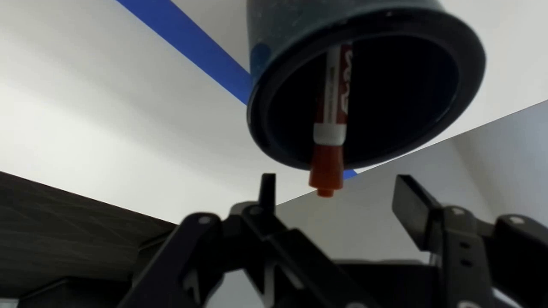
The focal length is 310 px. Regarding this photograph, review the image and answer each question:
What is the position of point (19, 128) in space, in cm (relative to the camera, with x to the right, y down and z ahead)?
(-20.5, -2.1, 25.1)

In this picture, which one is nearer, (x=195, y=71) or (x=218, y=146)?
(x=195, y=71)

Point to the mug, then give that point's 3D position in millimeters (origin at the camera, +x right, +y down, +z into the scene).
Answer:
(296, 25), at (7, -49, 119)

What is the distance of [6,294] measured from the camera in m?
3.083

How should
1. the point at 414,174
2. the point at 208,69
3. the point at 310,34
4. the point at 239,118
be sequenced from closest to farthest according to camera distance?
the point at 310,34 < the point at 208,69 < the point at 239,118 < the point at 414,174

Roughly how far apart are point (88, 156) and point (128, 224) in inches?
79.07

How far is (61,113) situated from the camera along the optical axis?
0.798 feet

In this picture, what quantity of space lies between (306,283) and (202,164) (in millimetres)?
260

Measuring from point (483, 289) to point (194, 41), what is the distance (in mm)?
195

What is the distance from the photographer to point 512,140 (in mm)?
892

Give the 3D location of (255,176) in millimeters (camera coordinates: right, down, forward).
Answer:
(-23, 24, 353)

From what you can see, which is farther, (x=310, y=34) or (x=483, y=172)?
(x=483, y=172)

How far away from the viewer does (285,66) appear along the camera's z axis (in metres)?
0.120

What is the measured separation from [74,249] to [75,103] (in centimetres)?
258.0

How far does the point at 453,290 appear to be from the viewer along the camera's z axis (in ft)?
0.242

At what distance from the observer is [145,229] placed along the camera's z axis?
85.30 inches

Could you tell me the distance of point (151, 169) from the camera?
0.320 metres

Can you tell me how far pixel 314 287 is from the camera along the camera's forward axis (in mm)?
75

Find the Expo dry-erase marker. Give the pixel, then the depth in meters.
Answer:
(331, 106), 0.157 meters
